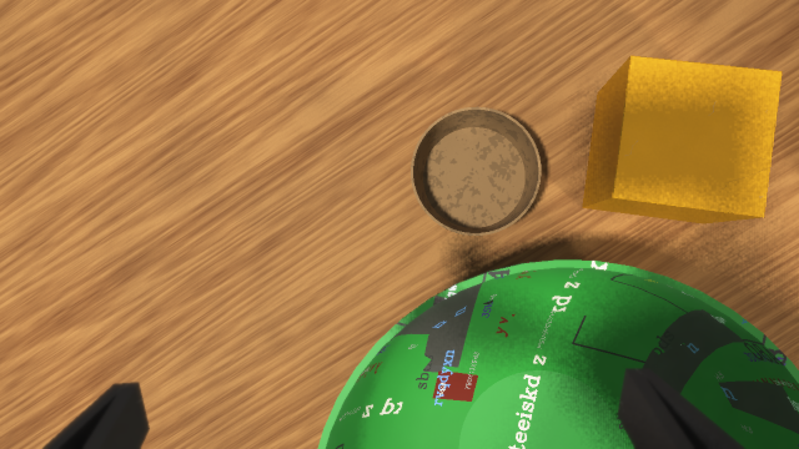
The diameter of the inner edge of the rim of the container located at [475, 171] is 2.2 in.
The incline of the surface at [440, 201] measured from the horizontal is 1 degree.
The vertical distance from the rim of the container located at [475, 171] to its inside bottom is 0.9 in.
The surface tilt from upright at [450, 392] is 57 degrees.
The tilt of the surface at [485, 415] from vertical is 90 degrees.
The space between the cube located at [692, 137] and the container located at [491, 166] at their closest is 1.0 in.
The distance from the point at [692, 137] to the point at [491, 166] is 3.7 in.
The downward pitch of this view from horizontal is 84 degrees.
